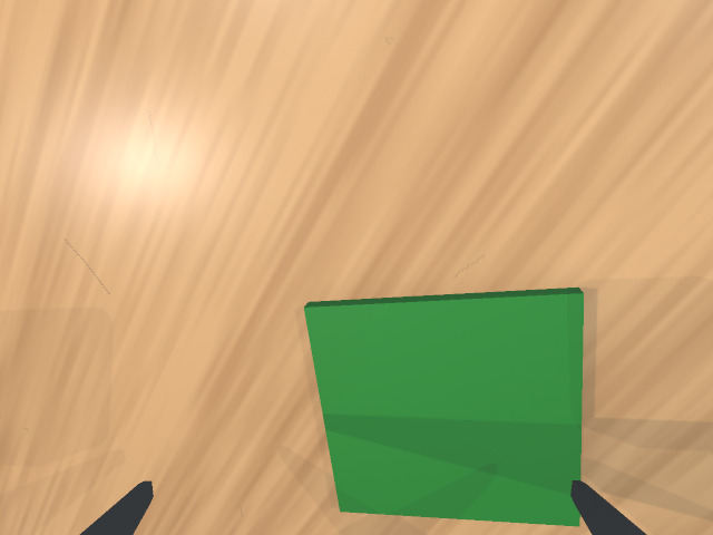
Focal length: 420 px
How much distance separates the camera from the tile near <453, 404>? 11.7 centimetres from the camera.
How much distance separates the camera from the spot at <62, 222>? 13.0 centimetres from the camera.
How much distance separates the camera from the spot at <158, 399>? 14.4 centimetres from the camera.
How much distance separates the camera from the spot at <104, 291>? 13.5 centimetres from the camera.
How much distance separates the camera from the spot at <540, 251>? 10.5 centimetres from the camera.
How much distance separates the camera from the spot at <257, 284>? 12.3 centimetres from the camera.
